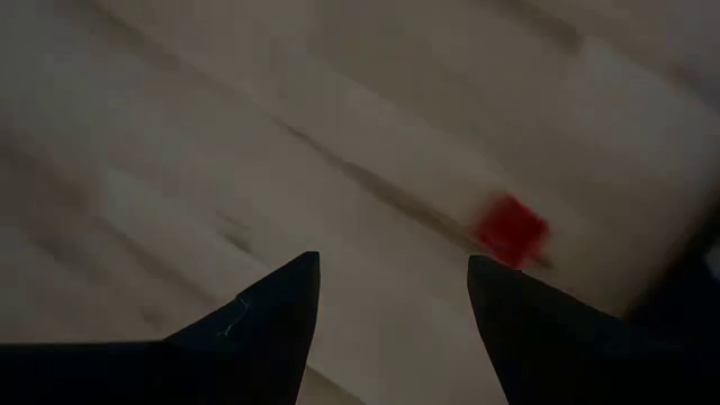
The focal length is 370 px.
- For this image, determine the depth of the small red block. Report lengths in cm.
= 21.1
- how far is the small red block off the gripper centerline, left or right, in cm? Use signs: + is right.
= 7.5
